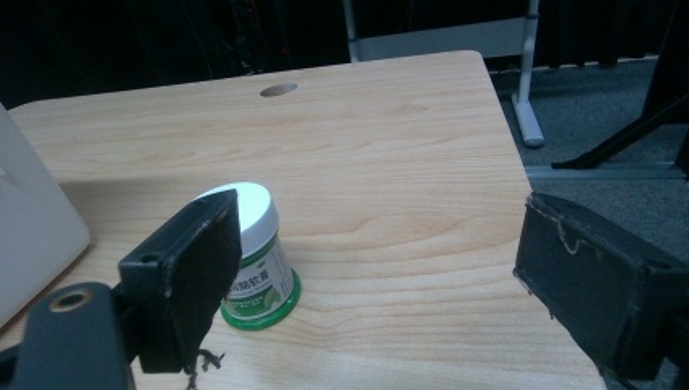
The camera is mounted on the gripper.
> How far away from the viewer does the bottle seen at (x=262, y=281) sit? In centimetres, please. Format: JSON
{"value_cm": 14.9}
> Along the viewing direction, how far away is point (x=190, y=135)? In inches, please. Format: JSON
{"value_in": 14.5}
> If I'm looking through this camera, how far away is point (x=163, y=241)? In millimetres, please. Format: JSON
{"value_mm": 67}
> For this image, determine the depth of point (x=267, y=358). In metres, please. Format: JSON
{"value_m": 0.145}
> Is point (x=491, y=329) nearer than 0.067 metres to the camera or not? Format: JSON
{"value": false}
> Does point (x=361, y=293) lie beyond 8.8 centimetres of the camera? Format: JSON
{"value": true}
